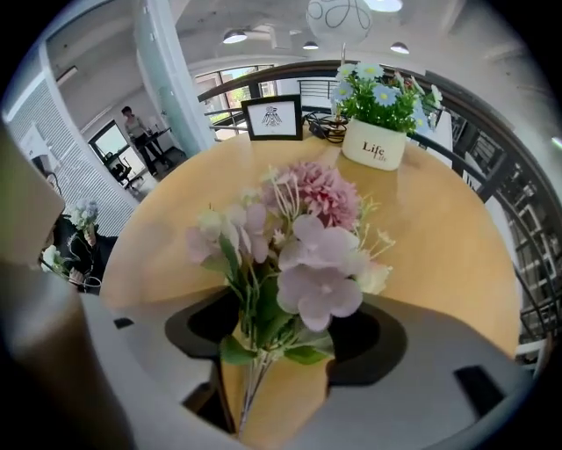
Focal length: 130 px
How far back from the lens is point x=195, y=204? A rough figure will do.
I'd estimate 20 cm.
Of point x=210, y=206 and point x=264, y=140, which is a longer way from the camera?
Point x=264, y=140, I'd say.
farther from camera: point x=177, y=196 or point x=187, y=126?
Point x=187, y=126 is the farther one.
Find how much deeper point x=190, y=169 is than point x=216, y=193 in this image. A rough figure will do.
8 cm more distance.
